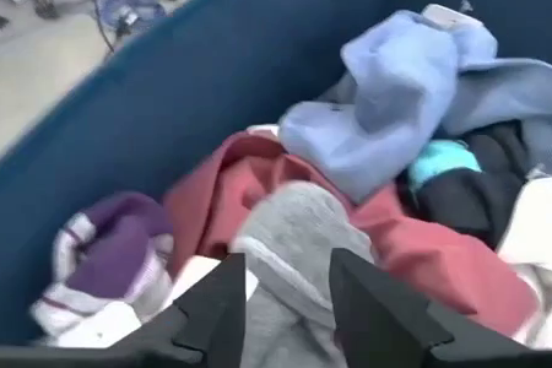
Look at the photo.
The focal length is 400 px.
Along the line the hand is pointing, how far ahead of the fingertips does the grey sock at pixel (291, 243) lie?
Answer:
2.0 inches
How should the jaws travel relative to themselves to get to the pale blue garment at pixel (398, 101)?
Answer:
right 2.4 inches, then up 1.4 inches, then forward 4.2 inches
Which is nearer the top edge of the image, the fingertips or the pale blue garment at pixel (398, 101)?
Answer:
the pale blue garment at pixel (398, 101)
